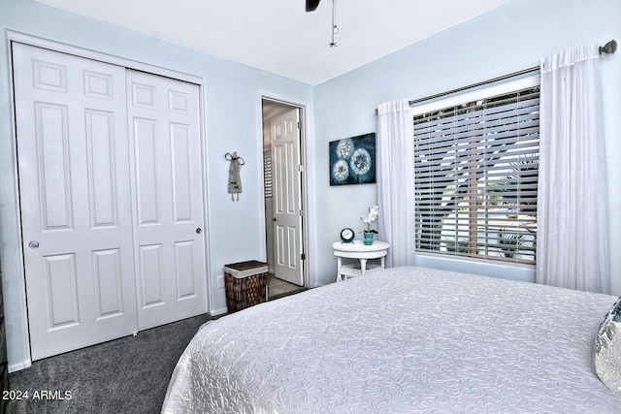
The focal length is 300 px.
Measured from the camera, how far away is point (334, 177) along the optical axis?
364 centimetres

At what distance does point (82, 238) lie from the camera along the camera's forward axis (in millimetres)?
2422

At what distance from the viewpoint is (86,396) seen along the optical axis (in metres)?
1.83

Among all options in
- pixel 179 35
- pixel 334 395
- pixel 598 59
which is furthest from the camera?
pixel 179 35

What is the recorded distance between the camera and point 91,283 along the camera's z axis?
2465mm

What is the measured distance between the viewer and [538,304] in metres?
1.29

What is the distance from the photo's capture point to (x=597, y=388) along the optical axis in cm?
73

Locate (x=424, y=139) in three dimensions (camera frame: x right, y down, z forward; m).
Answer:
(1.06, -0.63, 2.83)

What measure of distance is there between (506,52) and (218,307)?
133 inches

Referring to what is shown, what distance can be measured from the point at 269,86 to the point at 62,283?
2.70 metres

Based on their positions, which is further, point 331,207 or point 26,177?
point 331,207

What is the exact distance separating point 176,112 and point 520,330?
303cm

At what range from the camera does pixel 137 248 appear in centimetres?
270

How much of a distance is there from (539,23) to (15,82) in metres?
3.71

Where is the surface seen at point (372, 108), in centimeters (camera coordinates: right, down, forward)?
(65, -105, 323)

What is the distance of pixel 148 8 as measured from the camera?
228 cm

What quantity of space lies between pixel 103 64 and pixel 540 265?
366 cm

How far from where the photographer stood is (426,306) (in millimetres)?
1307

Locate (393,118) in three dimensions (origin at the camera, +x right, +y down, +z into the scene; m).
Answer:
(0.80, -0.85, 2.93)

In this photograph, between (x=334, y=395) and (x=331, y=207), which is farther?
(x=331, y=207)

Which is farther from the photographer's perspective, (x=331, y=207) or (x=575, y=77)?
(x=331, y=207)

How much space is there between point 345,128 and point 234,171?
53.5 inches

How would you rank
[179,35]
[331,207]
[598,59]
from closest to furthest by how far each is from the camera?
[598,59] → [179,35] → [331,207]
